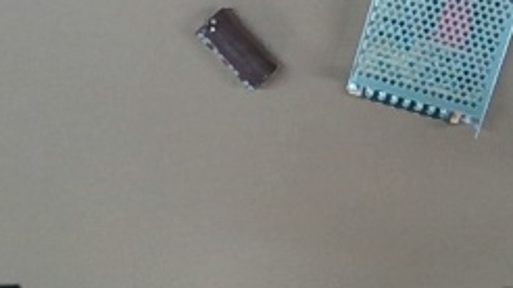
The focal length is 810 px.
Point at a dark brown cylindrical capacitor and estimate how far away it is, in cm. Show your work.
Position in the image: (238, 46)
Endpoints: (209, 18), (270, 80)
Size in pixels = √((270 − 209)² + (80 − 18)²) = 87 px
Real size ≈ 6.5 cm
Depth = focal length × real size ÷ size in pixels = 810 × 6.5 ÷ 87 = 60.5 cm
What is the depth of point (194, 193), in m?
0.647
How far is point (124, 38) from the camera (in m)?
0.627
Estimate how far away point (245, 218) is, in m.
0.648
